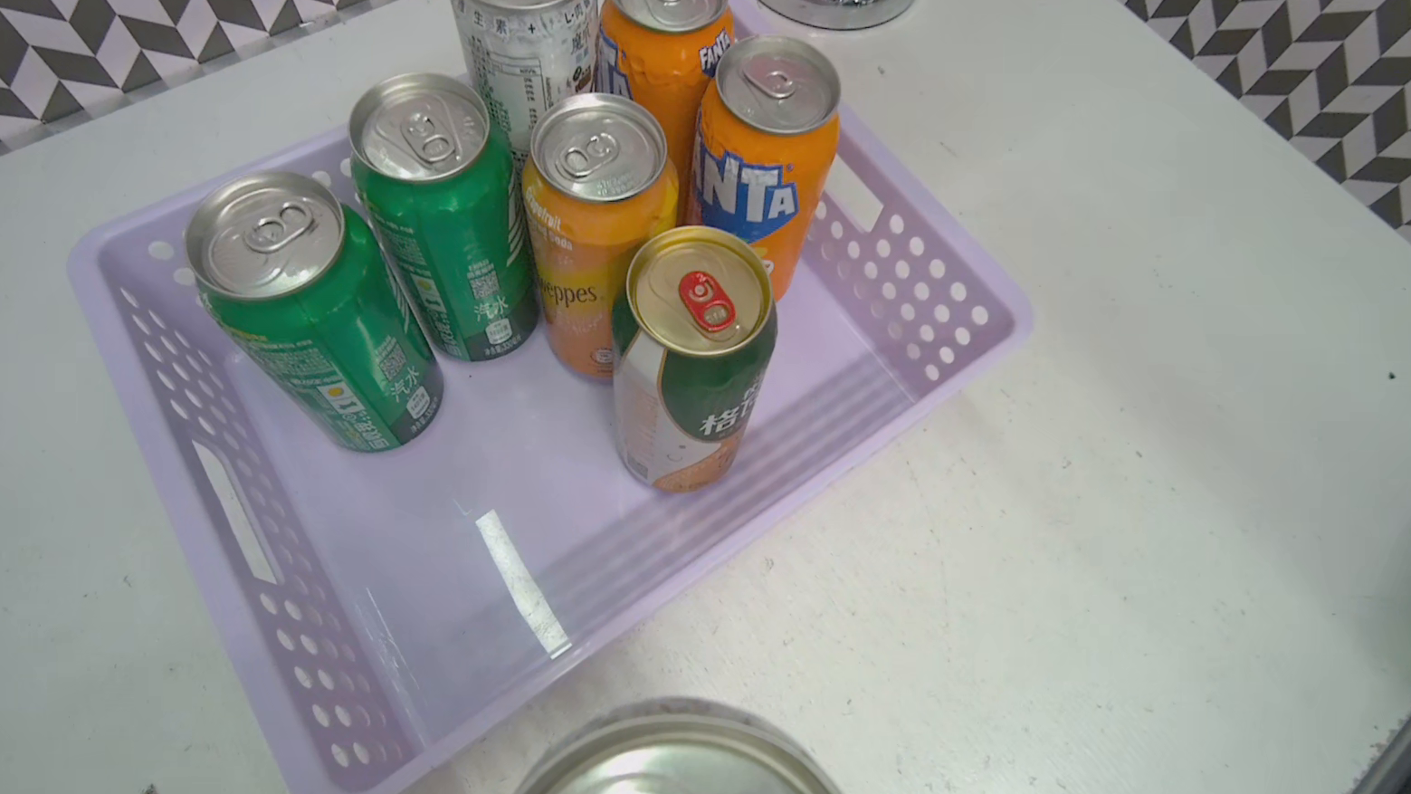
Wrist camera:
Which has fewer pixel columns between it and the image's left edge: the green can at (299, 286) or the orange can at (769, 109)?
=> The green can
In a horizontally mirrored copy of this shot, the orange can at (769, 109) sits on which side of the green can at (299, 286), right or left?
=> Left
